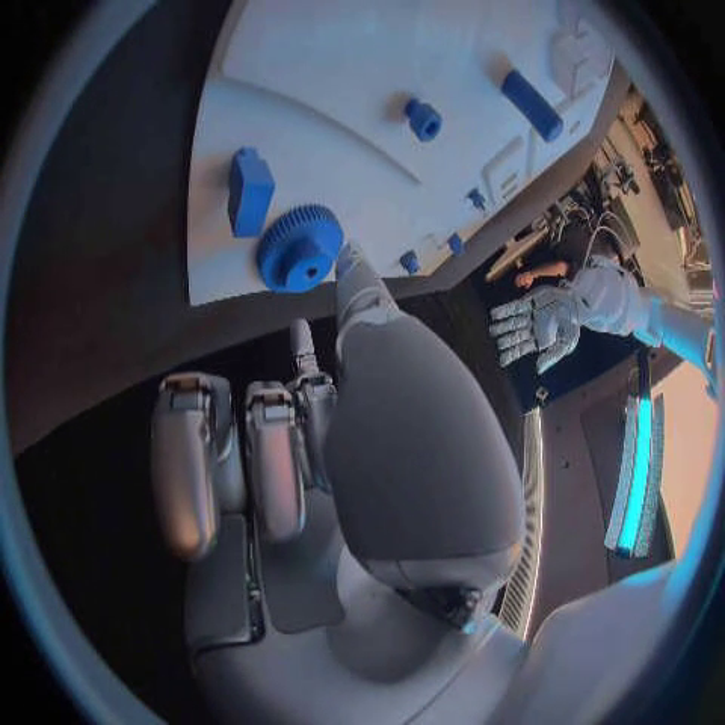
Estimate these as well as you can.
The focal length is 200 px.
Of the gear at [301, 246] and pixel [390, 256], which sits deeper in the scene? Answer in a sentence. Given the gear at [301, 246] and pixel [390, 256], the farther one from the lens is pixel [390, 256].
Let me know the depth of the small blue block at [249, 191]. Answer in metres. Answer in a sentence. The distance from the camera to the small blue block at [249, 191] is 0.054 metres.
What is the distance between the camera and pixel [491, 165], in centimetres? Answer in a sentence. In this image, the depth of pixel [491, 165] is roughly 14.2 centimetres.
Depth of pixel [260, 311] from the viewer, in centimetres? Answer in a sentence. Pixel [260, 311] has a depth from the camera of 19.2 centimetres.
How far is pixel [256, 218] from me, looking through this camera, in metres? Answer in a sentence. From where the picture was taken, pixel [256, 218] is about 0.064 metres away.
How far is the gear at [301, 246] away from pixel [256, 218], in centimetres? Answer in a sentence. The segment joining the gear at [301, 246] and pixel [256, 218] has a length of 5.0 centimetres.
